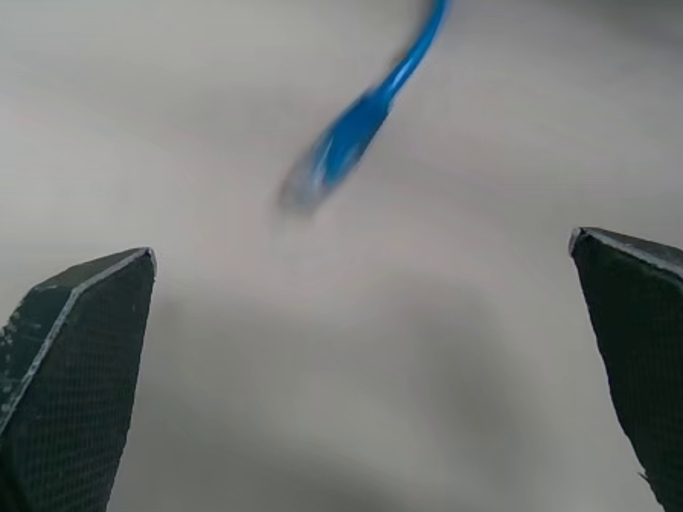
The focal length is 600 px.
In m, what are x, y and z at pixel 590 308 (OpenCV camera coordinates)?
(0.039, 0.008, 0.097)

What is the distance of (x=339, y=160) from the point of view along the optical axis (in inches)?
6.57

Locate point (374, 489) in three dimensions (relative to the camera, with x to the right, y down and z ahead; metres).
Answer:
(0.006, 0.043, 0.113)

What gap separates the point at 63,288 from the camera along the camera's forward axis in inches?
2.84

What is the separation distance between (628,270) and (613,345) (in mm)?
12

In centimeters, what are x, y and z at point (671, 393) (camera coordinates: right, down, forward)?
(4.0, 1.7, 7.6)

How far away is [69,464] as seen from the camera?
0.067 m

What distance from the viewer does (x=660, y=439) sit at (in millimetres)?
79

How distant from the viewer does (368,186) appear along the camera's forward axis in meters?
0.163

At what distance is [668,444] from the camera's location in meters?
0.077

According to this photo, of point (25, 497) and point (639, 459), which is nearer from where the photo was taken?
point (25, 497)

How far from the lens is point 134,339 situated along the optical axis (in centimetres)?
9.1

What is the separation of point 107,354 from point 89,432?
0.011 m

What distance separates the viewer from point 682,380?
74mm

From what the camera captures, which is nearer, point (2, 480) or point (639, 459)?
point (2, 480)

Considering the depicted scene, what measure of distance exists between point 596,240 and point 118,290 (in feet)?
0.234

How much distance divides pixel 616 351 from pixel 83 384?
0.239ft

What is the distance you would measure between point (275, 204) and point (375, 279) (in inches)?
1.40

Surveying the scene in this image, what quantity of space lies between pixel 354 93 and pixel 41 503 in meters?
0.145

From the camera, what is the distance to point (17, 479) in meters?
0.057
